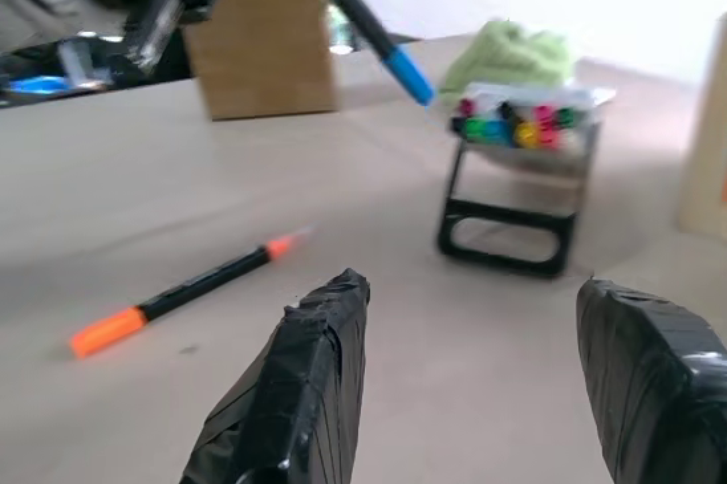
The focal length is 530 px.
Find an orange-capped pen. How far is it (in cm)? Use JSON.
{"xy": [104, 333], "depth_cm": 26.3}
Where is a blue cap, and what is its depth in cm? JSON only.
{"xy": [399, 62], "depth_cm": 23.2}
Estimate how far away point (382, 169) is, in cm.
44.8
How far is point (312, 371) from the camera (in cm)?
6.5
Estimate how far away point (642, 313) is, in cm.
7.6
